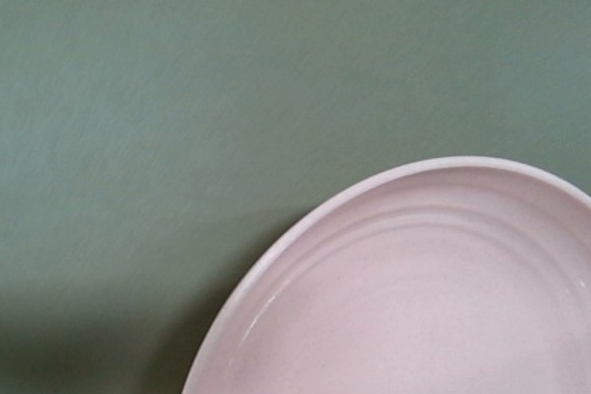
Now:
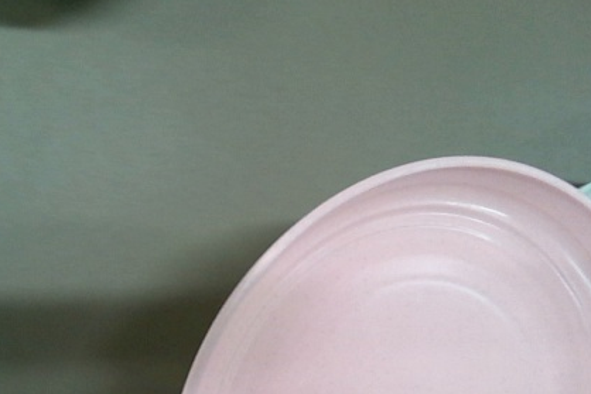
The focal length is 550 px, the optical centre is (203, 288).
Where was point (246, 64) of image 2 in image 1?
out of view
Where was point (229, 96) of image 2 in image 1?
out of view
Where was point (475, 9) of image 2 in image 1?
out of view
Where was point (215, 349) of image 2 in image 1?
moved
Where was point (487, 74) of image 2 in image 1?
out of view
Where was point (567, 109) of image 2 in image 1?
out of view
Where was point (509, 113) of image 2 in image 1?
out of view
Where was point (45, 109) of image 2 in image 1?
out of view
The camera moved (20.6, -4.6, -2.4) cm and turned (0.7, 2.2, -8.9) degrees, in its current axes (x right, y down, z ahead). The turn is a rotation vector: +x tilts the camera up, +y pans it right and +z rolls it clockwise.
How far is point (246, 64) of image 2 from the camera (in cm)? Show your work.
Match in image 1: out of view, so can't triangulate
Depth: about 25.5 cm
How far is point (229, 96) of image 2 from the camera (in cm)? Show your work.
Match in image 1: out of view, so can't triangulate
Depth: about 25.4 cm
